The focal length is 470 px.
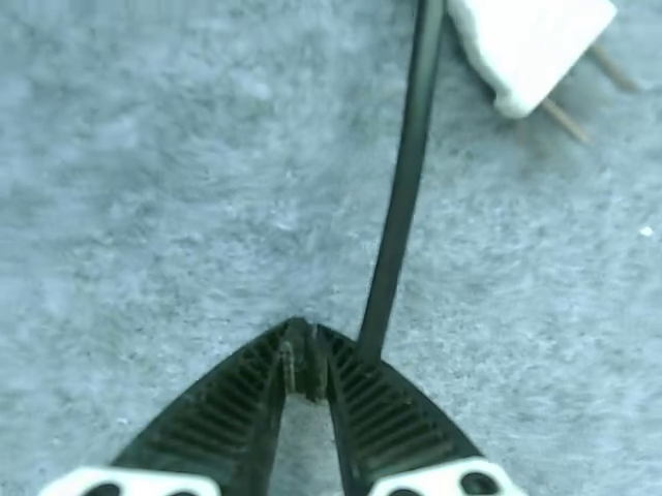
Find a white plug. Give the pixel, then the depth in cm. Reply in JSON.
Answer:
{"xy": [528, 47], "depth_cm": 8.5}

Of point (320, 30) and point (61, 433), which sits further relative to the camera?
point (61, 433)

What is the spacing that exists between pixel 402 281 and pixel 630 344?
0.06 m

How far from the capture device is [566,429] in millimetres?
127

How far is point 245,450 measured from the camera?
8.1cm

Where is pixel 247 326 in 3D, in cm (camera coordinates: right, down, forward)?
(-2.4, 1.9, 11.6)

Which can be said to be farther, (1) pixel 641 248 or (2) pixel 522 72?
(1) pixel 641 248

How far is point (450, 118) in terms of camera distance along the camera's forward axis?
101 mm

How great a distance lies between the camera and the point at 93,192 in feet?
0.34

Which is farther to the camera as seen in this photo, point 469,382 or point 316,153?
point 469,382

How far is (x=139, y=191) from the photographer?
10.5 cm

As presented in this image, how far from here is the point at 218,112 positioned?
0.10 m

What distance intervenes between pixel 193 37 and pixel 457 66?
54 mm

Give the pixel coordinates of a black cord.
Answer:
[398, 207]

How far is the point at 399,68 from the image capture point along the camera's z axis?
97mm

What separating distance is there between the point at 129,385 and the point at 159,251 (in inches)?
1.52

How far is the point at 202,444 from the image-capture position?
3.20 inches

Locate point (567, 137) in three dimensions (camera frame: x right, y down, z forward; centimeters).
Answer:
(4.9, -2.4, 10.3)

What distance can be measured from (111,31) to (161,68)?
0.038 ft
